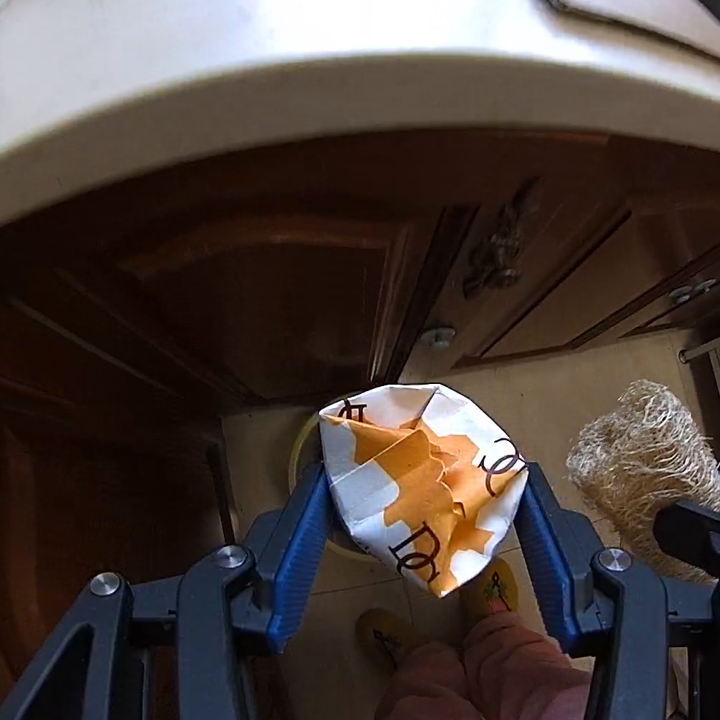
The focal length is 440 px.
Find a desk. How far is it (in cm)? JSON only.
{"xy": [275, 21], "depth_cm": 11.9}
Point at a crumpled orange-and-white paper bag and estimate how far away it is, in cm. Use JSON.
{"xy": [425, 487], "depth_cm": 10.3}
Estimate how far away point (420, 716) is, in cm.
42.1
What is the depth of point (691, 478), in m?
0.115
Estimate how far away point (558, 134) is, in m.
0.175
